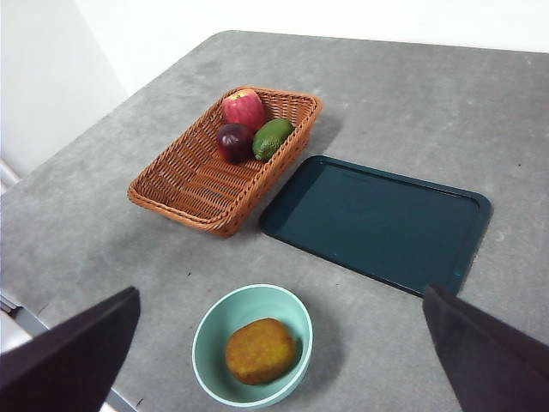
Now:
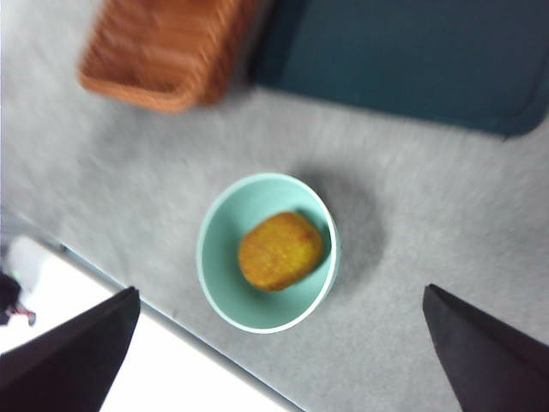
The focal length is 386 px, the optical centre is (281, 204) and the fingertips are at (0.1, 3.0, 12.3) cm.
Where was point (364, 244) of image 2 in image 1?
[326, 361]
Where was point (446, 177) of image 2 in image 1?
[391, 320]
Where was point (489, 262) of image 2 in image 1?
[417, 387]
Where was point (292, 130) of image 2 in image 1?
[284, 267]
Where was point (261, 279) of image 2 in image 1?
[243, 366]
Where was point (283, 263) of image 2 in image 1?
[265, 355]
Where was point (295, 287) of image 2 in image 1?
[263, 386]
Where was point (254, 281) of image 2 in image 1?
[235, 368]
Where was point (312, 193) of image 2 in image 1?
[300, 303]
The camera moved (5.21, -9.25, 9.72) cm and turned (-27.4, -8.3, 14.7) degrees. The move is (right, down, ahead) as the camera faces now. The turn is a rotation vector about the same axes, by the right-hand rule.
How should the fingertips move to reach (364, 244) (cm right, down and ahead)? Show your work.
Match in image 1: (326, 361)
Lens distortion: small
Corrected for the turn = (326, 361) rotated by (27.4, 8.3, -14.7) degrees = (394, 149)
Parallax in y = 149 - 244 = -95 px
Pixels from centre = 149 - 204 = -55 px
Depth = (focal length × move down - pixels from centre × move ahead) / parallax = (386 × (-9.25) - (-55) × 9.72) / (-95) = (-3570.5 - (-534.6)) / (-95) = -3035.9 / (-95) = 32.0 cm
Right of the camera = (x - centre x) × depth / focal length = (364 - 281) × 32.0 / 386 = 6.9 cm
Down from the camera = (y - centre y) × depth / focal length = (244 - 204) × 32.0 / 386 = 3.3 cm
Offset = (right, down, depth) - fingertips = (6.9, 3.3, 32.0) - (0.1, 3.0, 12.3) = (6.8, 0.3, 19.7) cm
Would closing now pinch that exact spot? no
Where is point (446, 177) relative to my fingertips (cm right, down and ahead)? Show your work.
Match in image 1: (391, 320)
Lens distortion: small
Corrected for the turn = (391, 320) rotated by (27.4, 8.3, -14.7) degrees = (457, 93)
Parallax in y = 93 - 177 = -84 px
Pixels from centre = 93 - 204 = -111 px
Depth = (focal length × move down - pixels from centre × move ahead) / parallax = (386 × (-9.25) - (-111) × 9.72) / (-84) = (-3570.5 - (-1078.92)) / (-84) = -2491.58 / (-84) = 29.7 cm
Right of the camera = (x - centre x) × depth / focal length = (446 - 281) × 29.7 / 386 = 12.7 cm
Down from the camera = (y - centre y) × depth / focal length = (177 - 204) × 29.7 / 386 = -2.1 cm
Offset = (right, down, depth) - fingertips = (12.7, -2.1, 29.7) - (0.1, 3.0, 12.3) = (12.6, -5.1, 17.4) cm
Would closing now pinch that exact spot? no
